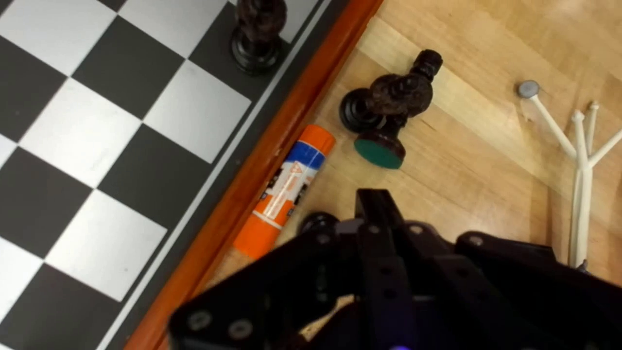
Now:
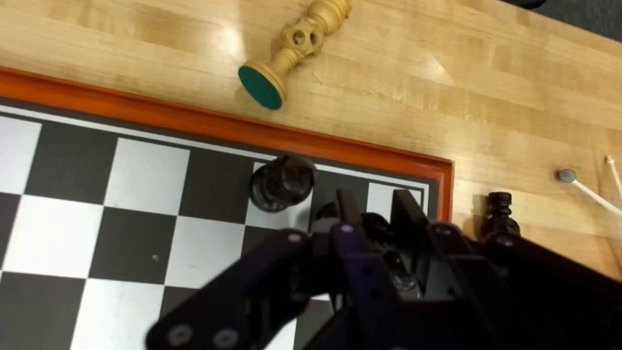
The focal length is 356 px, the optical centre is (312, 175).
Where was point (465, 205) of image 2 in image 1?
[385, 58]
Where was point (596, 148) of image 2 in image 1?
[584, 86]
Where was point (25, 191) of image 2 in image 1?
out of view
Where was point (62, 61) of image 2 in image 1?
out of view
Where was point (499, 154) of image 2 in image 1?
[455, 28]
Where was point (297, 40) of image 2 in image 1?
out of view
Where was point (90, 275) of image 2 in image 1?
out of view
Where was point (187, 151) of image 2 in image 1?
out of view
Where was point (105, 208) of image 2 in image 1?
out of view
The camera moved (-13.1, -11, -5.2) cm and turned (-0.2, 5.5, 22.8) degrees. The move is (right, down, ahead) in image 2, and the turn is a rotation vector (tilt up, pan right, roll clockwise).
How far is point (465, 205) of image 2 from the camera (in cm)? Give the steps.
In image 1: (385, 58)
Lens distortion: small
Without the rotation = (385, 58) rotated by (0.2, -5.5, -22.8) degrees = (300, 45)
Disparity in x = 300 − 465 = -165 px
Pixels from centre = 300 − 312 = -12 px
Depth = (focal length × move right − pixels from centre × move ahead) ÷ disparity = (356 × (-13.1) − (-12) × (-5.2)) ÷ (-165) = (-4663.6 − 62.4) ÷ (-165) = -4726 ÷ (-165) = 28.6 cm
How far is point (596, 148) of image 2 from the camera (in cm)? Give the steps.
In image 1: (584, 86)
Lens distortion: small
Without the rotation = (584, 86) rotated by (0.2, -5.5, -22.8) degrees = (483, 4)
Disparity in y = 4 − 148 = -144 px
Pixels from centre = 4 − 175 = -171 px
Depth = (focal length × move down − pixels from centre × move ahead) ÷ disparity = (356 × (-11) − (-171) × (-5.2)) ÷ (-144) = (-3916 − 889.2) ÷ (-144) = -4805.2 ÷ (-144) = 33.4 cm
